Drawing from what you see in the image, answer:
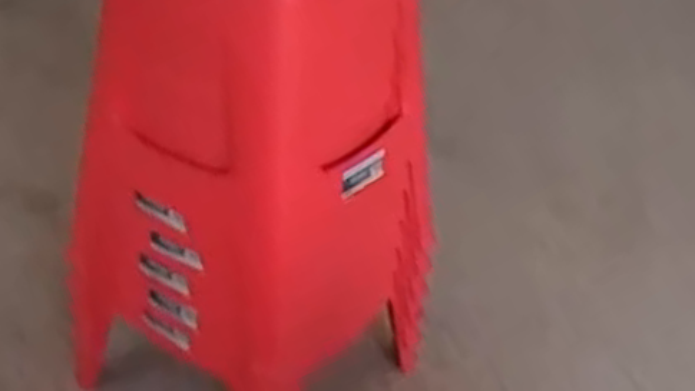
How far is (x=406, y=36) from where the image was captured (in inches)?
48.07

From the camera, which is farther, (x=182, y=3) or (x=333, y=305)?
(x=333, y=305)

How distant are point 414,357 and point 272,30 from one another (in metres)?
0.652

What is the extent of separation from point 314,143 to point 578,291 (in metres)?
0.708

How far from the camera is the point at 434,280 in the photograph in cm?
169.8

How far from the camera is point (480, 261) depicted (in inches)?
69.48

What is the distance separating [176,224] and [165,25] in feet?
0.794

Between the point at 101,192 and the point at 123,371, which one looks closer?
the point at 101,192

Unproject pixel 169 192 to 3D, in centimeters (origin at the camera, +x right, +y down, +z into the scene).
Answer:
(-20.8, -0.3, 123.1)

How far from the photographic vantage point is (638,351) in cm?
161.2

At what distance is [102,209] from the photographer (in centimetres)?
129.7

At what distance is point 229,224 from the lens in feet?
4.016

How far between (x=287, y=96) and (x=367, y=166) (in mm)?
147

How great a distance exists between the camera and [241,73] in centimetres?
113.2

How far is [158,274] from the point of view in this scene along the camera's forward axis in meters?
1.282

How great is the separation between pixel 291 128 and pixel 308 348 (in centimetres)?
31.3

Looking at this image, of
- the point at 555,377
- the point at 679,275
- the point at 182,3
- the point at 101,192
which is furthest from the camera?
the point at 679,275

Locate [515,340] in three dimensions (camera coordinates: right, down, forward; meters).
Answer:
(0.255, 0.221, 1.639)

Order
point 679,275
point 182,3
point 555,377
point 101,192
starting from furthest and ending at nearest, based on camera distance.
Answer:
point 679,275 → point 555,377 → point 101,192 → point 182,3

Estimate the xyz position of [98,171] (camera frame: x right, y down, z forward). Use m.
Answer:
(-0.305, -0.030, 1.281)

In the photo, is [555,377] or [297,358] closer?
[297,358]

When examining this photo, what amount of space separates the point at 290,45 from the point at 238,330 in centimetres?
38.9

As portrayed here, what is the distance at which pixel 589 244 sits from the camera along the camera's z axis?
6.029ft
